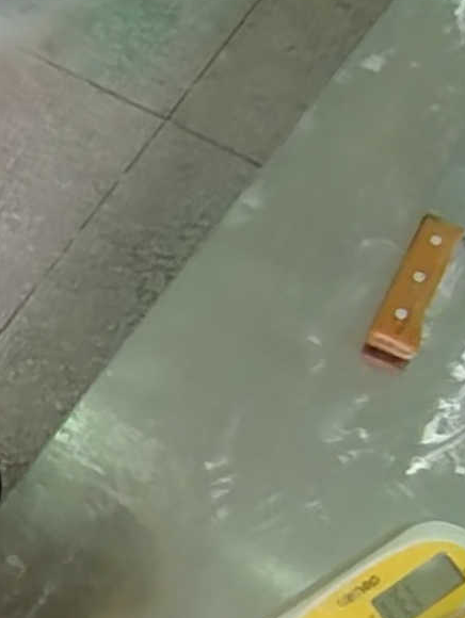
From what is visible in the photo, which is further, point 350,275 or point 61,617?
point 350,275

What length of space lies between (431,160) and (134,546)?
333 mm

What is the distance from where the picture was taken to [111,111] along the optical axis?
160.3cm

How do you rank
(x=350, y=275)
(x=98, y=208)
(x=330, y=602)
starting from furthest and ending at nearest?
1. (x=98, y=208)
2. (x=350, y=275)
3. (x=330, y=602)

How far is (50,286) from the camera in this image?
1456mm

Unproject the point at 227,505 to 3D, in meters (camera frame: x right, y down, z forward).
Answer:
(-0.003, 0.117, 0.481)

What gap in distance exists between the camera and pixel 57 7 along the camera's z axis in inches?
65.99

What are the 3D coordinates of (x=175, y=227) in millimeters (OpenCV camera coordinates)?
(-101, -137, 1476)

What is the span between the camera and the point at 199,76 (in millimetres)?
1611

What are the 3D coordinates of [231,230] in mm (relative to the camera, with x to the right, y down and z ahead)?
(-1, -51, 578)

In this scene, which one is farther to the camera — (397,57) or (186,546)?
(397,57)

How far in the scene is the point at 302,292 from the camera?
554 mm

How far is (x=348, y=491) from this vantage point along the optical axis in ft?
1.60

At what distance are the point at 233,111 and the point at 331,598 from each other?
1.25 meters

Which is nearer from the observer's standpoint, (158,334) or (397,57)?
(158,334)

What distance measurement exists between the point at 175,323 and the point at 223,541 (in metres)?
0.15

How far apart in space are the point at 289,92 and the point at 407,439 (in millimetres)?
1203

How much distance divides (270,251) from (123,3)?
1222 mm

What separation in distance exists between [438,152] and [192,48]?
1.13 meters

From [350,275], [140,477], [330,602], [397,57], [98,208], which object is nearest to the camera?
[330,602]

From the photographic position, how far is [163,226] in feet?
4.87

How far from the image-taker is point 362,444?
0.50m

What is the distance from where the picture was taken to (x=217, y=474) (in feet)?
1.61
